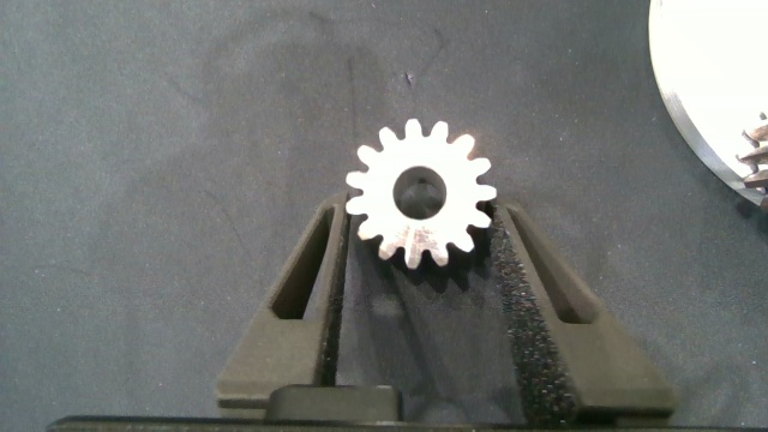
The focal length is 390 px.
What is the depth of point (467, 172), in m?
0.12
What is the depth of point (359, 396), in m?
0.06
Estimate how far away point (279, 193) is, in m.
0.14
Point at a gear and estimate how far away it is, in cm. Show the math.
Position in the image: (420, 160)
Edge pixels: (363, 191), (495, 197)
Span in the image = √((495 - 363)² + (197 - 191)²) = 132 px
True span ≈ 3.9 cm
Depth = focal length · true span / span in the image = 390 · 3.9 / 132 = 11.5 cm
